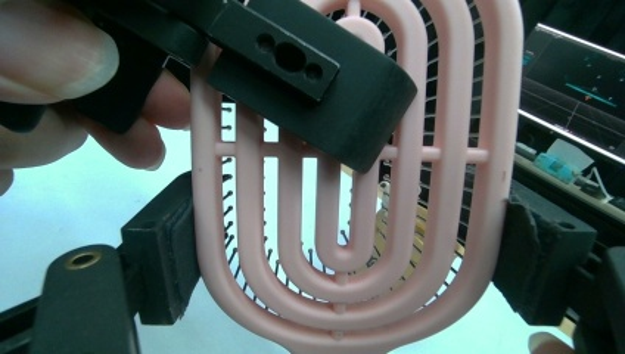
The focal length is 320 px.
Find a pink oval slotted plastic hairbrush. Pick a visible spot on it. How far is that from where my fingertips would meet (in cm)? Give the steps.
Where the fingertips would meet: at (337, 195), depth ~ 11.2 cm
Pink oval slotted plastic hairbrush: at (330, 310), depth ~ 8.4 cm
Forward = object depth - fingertip depth = 8.4 - 11.2 = -2.8 cm
Right of the fingertips ~ -0.4 cm
Down from the fingertips ~ 2.8 cm
Total distance = sqrt(forward**2 + right**2 + down**2) = sqrt((-2.8)**2 + (-0.4)**2 + 2.8**2) = 4.0 cm
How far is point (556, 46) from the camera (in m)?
1.301
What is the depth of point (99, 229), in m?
0.236
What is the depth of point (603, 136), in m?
1.306
